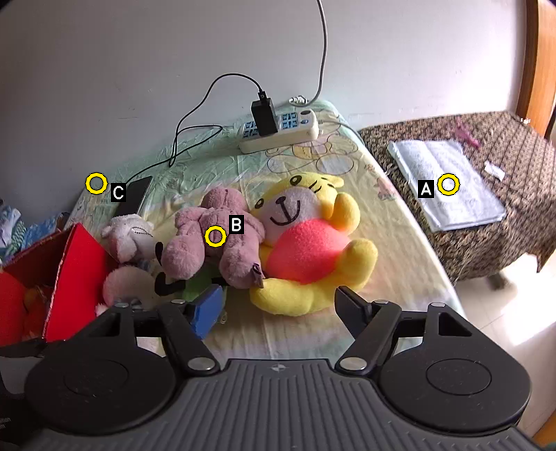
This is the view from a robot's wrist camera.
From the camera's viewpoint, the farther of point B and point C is point C.
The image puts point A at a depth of 49.1 centimeters.
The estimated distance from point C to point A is 94.3 centimeters.
